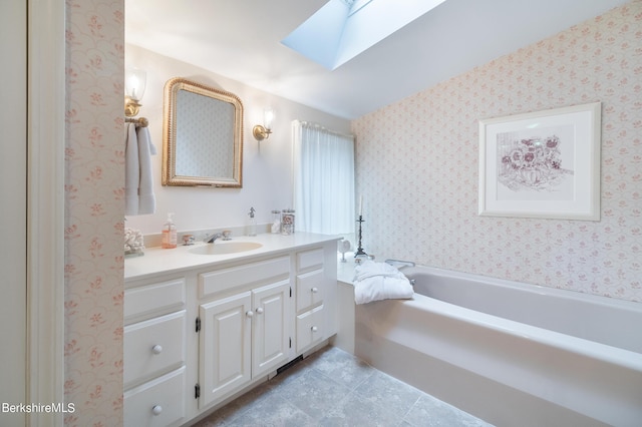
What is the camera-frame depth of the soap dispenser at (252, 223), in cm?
212.5
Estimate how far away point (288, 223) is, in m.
2.234
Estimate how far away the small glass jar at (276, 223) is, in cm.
228.0
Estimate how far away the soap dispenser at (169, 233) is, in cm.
159.3
